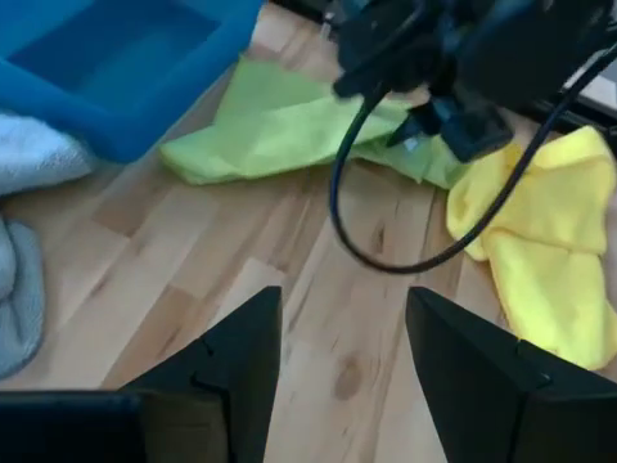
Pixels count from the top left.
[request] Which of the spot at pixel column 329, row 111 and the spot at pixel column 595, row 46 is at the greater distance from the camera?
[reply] The spot at pixel column 329, row 111
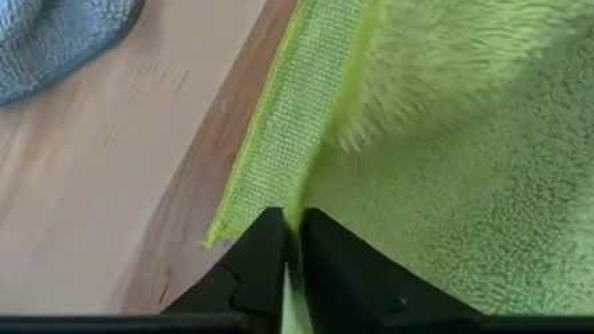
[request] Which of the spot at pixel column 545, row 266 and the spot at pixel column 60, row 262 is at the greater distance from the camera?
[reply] The spot at pixel column 60, row 262
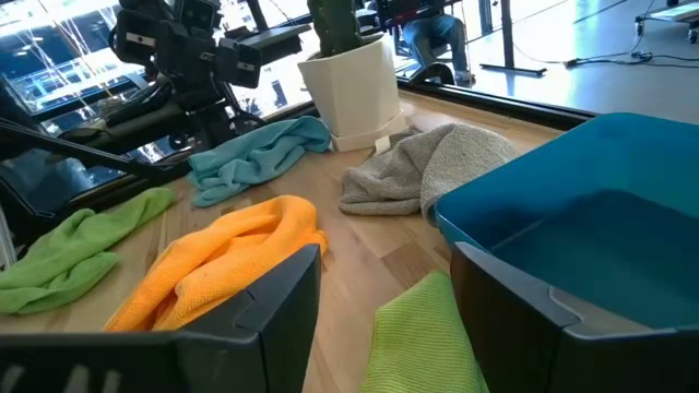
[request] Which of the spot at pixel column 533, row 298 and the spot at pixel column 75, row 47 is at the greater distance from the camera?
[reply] The spot at pixel column 75, row 47
